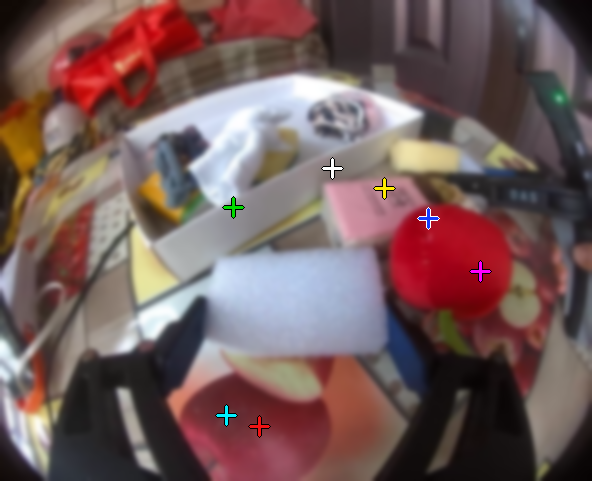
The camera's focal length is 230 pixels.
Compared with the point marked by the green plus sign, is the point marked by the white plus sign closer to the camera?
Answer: No
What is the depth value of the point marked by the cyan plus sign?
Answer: ~3.4 in
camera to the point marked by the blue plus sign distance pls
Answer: ~3.3 in
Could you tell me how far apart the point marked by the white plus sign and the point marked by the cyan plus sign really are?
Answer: ~6.5 in
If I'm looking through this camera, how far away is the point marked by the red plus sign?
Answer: ~3.2 in
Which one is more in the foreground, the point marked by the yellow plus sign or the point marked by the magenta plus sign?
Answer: The point marked by the magenta plus sign
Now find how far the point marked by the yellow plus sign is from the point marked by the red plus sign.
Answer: ~6.1 in
